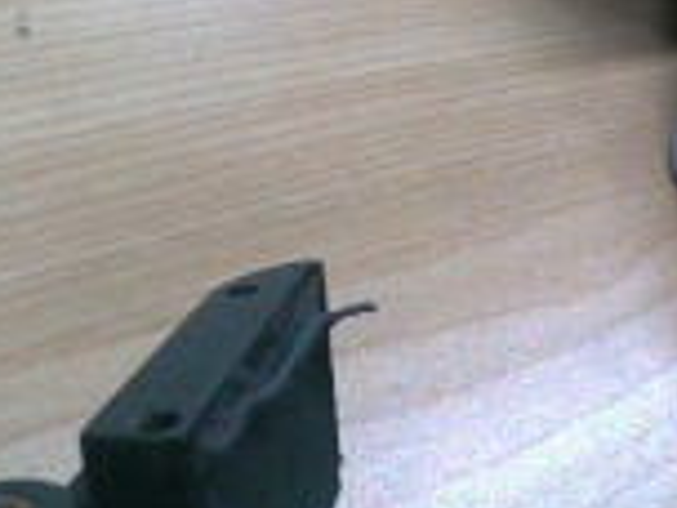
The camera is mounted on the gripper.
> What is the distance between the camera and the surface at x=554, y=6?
215 mm
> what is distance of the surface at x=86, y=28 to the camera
196 mm
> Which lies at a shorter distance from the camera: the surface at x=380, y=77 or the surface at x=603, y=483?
The surface at x=603, y=483
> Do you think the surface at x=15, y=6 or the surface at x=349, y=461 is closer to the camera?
The surface at x=349, y=461
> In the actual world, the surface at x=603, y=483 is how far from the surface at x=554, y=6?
114 mm
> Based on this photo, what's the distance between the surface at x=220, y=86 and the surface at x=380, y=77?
30 mm
